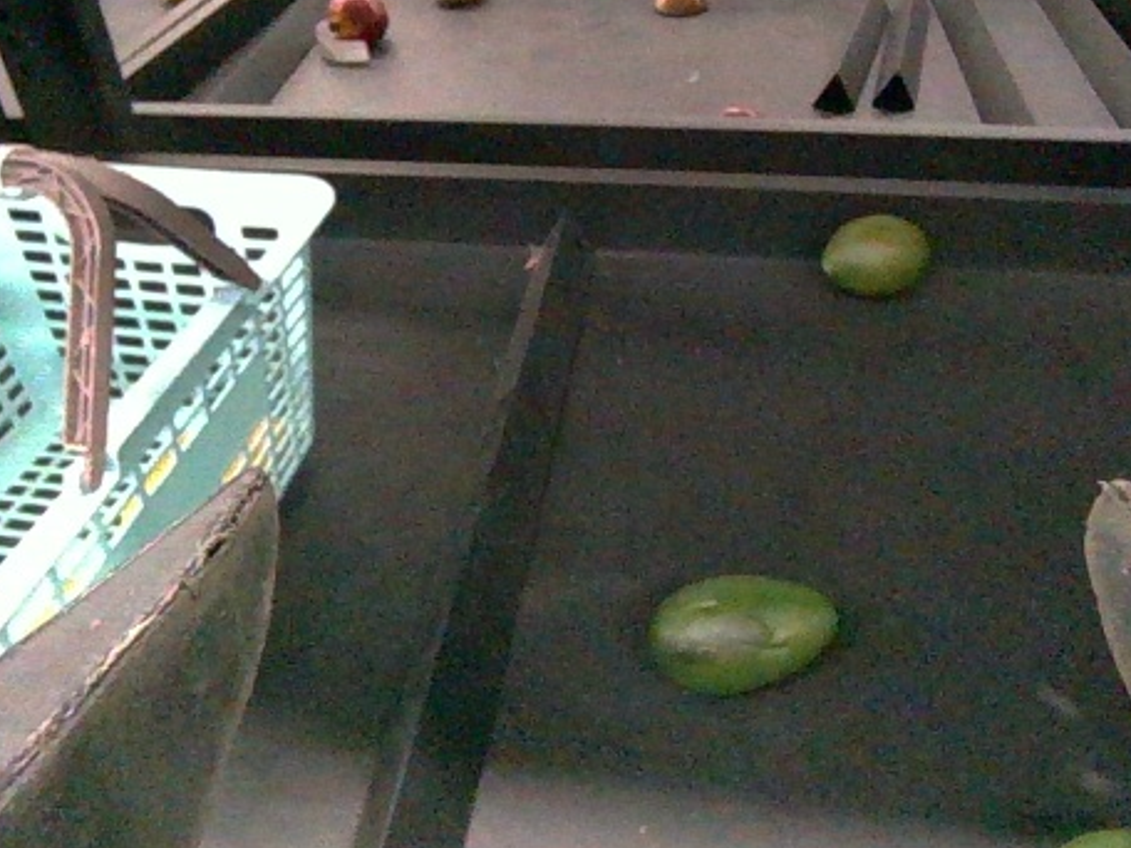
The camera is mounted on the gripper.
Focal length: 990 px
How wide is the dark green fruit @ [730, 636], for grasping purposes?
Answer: ~58 mm
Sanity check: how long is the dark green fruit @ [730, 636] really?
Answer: ~97 mm
